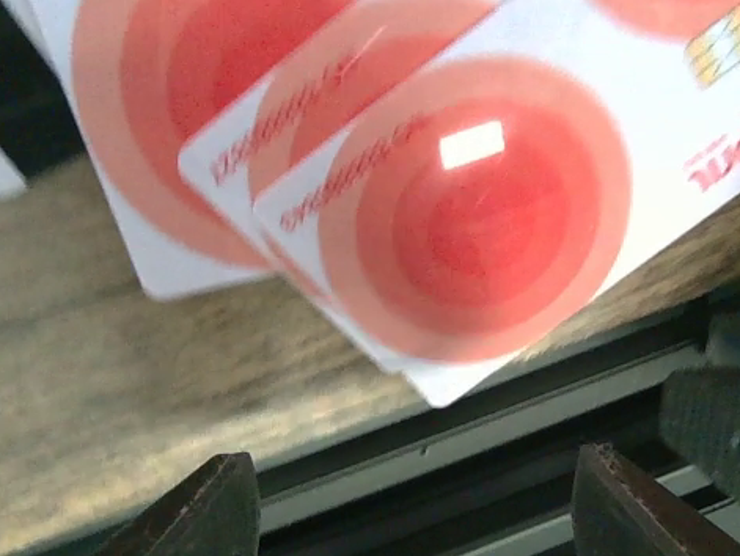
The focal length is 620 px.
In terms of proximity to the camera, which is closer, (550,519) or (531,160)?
(531,160)

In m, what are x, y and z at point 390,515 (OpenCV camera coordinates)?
(0.005, 0.054, 0.142)

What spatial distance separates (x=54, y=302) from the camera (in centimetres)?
9.7

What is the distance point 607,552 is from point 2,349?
0.308 feet

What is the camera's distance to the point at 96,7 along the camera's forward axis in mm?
80

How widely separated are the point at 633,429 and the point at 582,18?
9.3cm

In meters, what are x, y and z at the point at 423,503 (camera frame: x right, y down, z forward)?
(0.012, 0.051, 0.141)

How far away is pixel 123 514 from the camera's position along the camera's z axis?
11.8 centimetres

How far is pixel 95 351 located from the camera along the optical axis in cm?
10.2

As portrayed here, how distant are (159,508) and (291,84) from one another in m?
0.06

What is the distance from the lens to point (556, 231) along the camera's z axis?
10.6 centimetres

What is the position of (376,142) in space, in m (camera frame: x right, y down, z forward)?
(0.001, -0.021, 0.094)

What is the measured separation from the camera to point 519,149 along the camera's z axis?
98mm

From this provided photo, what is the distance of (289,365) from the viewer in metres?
0.11

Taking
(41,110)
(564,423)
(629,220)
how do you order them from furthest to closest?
1. (564,423)
2. (629,220)
3. (41,110)

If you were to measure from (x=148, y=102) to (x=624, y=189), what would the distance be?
3.05 inches

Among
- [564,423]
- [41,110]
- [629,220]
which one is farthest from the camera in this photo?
[564,423]

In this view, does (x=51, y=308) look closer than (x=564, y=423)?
Yes

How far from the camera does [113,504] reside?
117 millimetres

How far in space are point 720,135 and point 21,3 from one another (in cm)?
10.8

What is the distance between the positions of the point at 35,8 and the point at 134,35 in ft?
0.04

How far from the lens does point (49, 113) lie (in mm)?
85

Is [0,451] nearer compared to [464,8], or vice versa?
[464,8]
